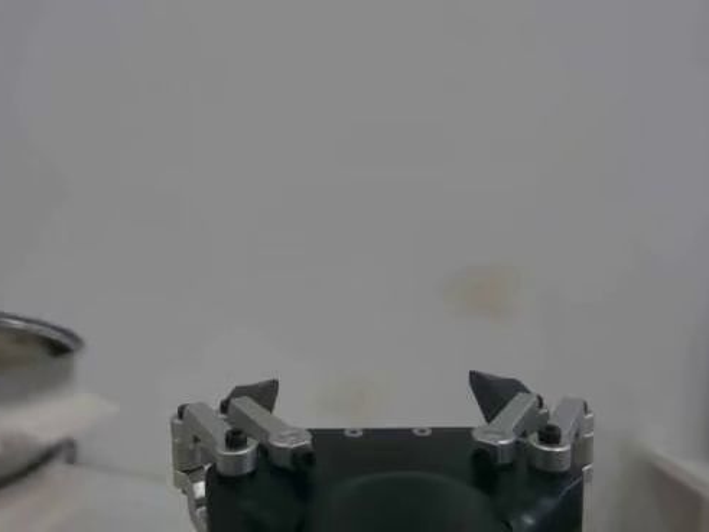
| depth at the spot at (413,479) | 5.2 inches. |
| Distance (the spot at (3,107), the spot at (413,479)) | 31.3 inches. |
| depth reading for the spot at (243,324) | 25.5 inches. |
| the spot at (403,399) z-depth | 25.3 inches. |
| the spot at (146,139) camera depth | 26.3 inches. |
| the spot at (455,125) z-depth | 26.6 inches. |
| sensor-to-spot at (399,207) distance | 26.1 inches. |
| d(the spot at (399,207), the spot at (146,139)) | 14.4 inches. |
